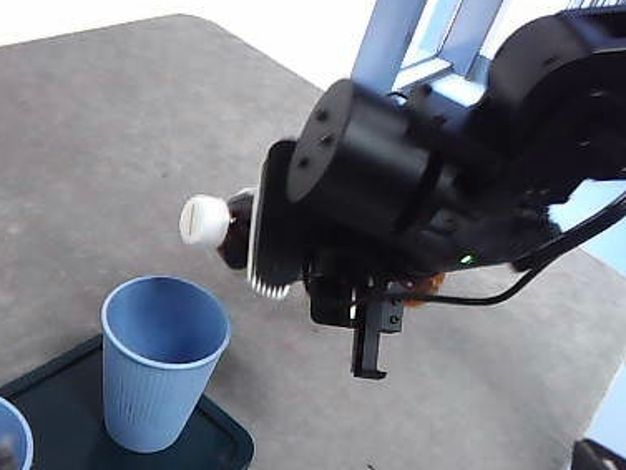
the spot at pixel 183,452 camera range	0.545 m.
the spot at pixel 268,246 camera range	0.411 m.
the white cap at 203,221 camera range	0.444 m.
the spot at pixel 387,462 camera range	0.605 m.
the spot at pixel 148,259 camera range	0.713 m.
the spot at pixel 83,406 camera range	0.551 m.
